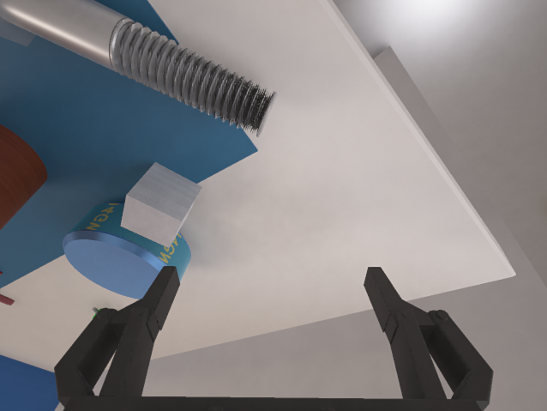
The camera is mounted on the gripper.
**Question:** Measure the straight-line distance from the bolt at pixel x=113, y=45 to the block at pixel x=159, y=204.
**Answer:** Approximately 74 mm.

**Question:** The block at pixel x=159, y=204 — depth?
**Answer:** It's about 139 mm away.

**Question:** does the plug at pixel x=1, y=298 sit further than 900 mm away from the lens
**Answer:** no

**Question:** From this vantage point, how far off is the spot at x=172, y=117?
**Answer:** I'd estimate 133 mm.

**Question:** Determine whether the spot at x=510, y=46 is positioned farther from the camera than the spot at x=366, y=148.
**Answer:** yes

